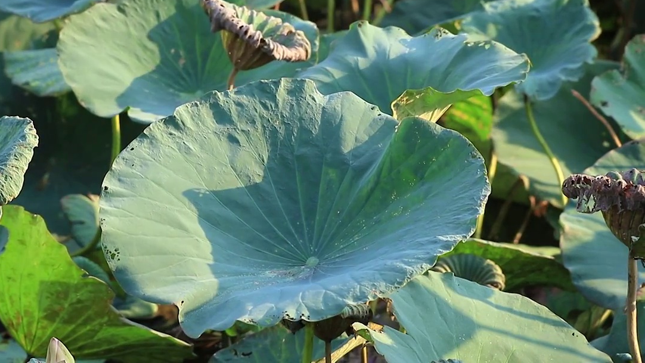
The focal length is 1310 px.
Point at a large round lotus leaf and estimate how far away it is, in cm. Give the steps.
Pixel: (282, 203)
Opposite edges: (102, 225), (487, 182)
Size in pixels = sqrt((487 - 102)^2 + (225 - 182)^2) = 387 px
Physical size ≈ 45.5 cm
Distance from the camera = focal length * physical size / size in pixels = 1310 * 45.5 / 387 = 154.0 cm
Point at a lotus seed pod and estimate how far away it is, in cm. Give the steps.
Pixel: (473, 269)
Opposite edges: (437, 261), (504, 278)
Size in pixels = sqrt((504 - 437)^2 + (278 - 261)^2) = 69 px
Physical size ≈ 9.2 cm
Distance from the camera = focal length * physical size / size in pixels = 1310 * 9.2 / 69 = 174.7 cm
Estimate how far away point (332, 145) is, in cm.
158.8
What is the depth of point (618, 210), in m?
1.438
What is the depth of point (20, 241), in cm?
168.4
